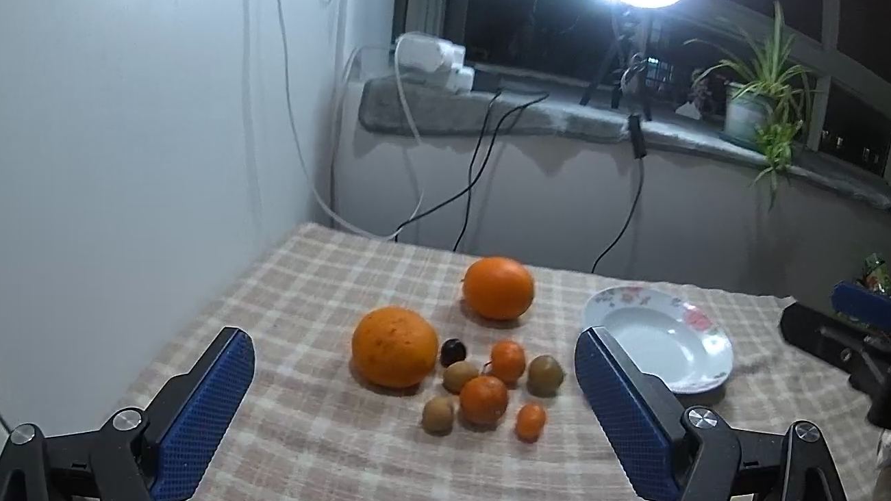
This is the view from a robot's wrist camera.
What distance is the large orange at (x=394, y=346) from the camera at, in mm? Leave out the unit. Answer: 314
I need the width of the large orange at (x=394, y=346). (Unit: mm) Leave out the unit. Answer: 69
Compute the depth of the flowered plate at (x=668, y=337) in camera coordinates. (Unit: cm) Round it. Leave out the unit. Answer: 39
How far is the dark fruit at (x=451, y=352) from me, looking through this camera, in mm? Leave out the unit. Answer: 360
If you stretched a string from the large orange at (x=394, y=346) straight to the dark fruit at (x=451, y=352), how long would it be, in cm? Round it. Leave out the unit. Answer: 7
